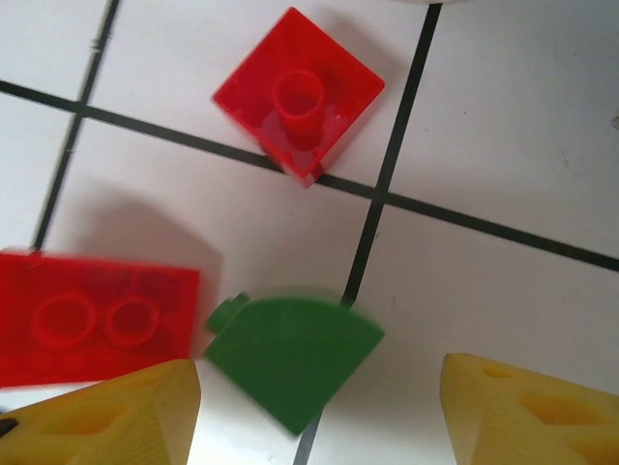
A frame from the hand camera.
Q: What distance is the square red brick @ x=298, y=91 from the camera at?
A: 0.099 m
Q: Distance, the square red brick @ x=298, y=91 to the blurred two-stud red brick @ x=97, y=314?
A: 0.078 m
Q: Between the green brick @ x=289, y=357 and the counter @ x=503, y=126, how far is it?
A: 0.093 m
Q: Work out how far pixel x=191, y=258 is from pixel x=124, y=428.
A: 0.063 m
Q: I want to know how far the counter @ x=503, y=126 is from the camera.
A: 0.115 m
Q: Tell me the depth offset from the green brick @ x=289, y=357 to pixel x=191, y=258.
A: 0.033 m
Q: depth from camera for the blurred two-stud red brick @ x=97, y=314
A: 0.099 m
